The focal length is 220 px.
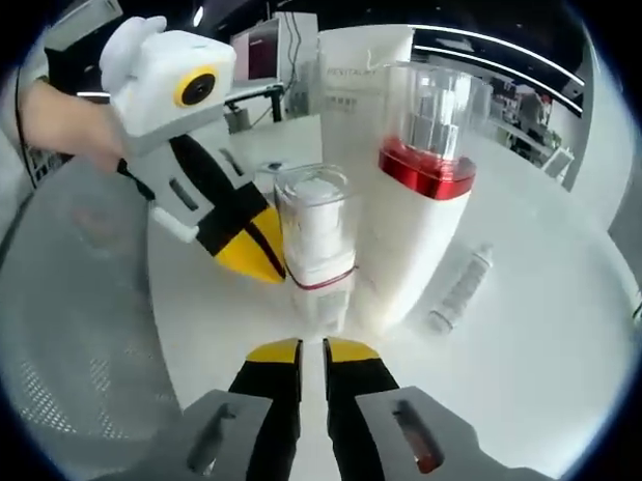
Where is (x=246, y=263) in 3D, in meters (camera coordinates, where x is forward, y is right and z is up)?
(0.132, -0.047, -0.015)

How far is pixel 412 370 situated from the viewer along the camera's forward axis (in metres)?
0.13

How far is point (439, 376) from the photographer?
0.400 ft

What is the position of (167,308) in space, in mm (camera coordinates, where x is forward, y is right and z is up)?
(165, -145, -65)

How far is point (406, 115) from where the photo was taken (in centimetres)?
7.6

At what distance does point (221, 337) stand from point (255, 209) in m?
0.10

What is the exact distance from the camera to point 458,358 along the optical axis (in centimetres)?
13.0

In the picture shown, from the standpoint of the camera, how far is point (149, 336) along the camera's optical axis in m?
0.14

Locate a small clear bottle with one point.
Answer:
[455, 289]

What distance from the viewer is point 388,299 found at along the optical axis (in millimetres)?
123

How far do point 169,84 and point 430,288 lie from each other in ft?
0.79

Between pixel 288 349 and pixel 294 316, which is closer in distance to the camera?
pixel 288 349

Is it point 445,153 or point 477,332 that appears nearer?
point 445,153

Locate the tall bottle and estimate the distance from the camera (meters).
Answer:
[426,201], 0.075 meters

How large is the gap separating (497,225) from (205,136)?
1.201 ft

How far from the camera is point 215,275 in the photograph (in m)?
0.20

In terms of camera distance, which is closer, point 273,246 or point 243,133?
point 273,246

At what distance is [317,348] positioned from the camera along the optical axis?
0.15 metres

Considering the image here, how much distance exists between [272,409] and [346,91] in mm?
139
